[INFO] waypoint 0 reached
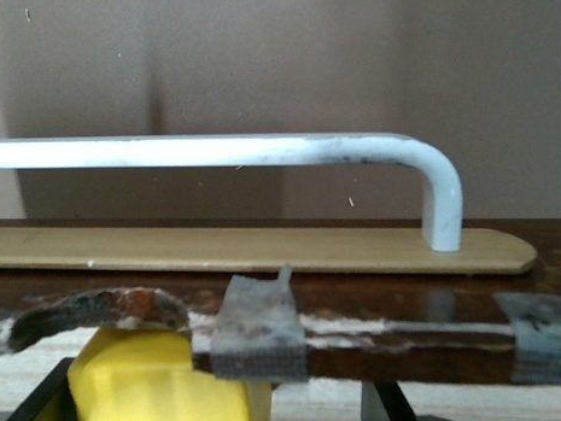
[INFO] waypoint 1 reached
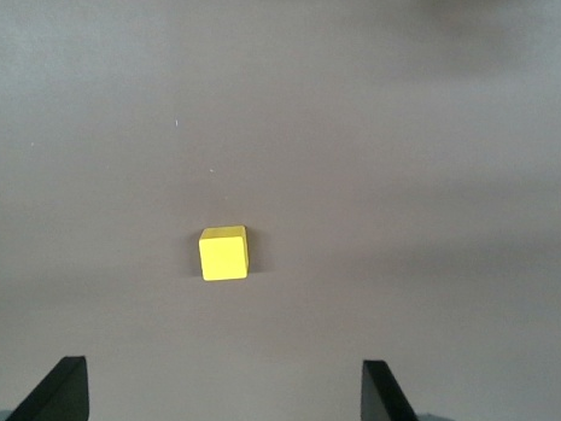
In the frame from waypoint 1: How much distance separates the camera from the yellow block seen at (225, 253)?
513 mm.
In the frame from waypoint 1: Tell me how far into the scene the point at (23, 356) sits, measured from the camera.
596 mm.
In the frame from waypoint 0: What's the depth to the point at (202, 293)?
112 mm.
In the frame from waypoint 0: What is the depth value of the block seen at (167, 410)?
127 mm.
